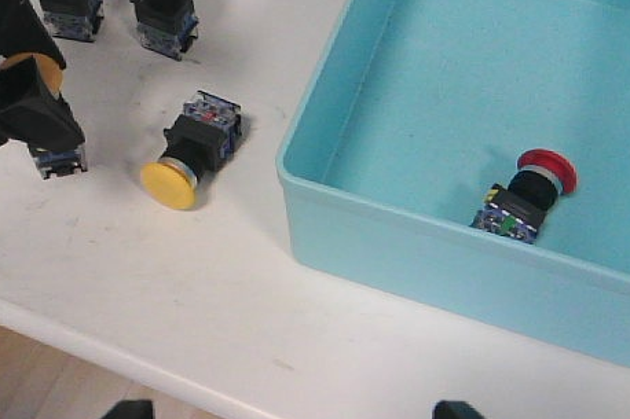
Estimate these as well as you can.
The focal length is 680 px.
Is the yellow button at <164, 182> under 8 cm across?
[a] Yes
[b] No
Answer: [a]
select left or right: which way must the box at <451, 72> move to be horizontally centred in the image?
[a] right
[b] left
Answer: [b]
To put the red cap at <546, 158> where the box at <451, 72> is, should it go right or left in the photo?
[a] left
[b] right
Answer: [a]
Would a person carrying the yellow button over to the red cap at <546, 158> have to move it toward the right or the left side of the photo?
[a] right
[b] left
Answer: [a]
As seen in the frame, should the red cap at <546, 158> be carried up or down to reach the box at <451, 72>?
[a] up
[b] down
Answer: [a]
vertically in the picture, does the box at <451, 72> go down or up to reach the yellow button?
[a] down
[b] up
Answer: [a]
